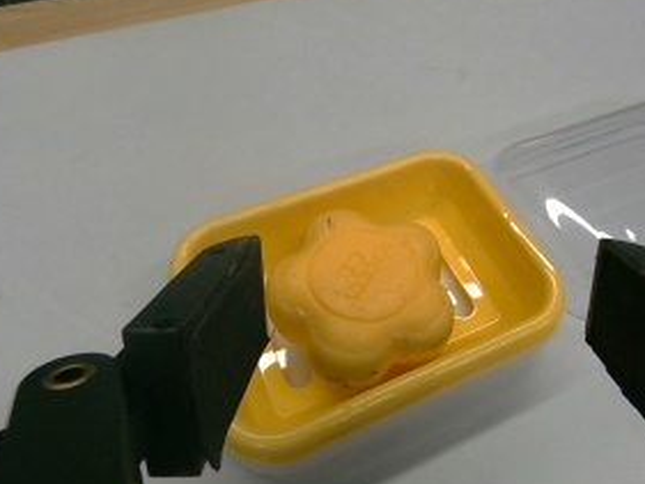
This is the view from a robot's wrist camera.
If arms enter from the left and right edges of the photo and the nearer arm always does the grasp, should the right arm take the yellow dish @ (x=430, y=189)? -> yes
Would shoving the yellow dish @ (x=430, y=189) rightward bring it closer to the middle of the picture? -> no
